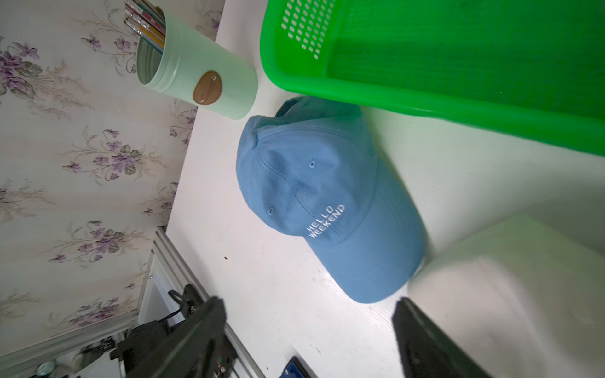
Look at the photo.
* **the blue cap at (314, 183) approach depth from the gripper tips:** 132 mm
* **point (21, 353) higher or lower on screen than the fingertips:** lower
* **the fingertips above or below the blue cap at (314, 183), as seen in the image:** below
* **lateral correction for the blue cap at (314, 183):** right by 8 mm
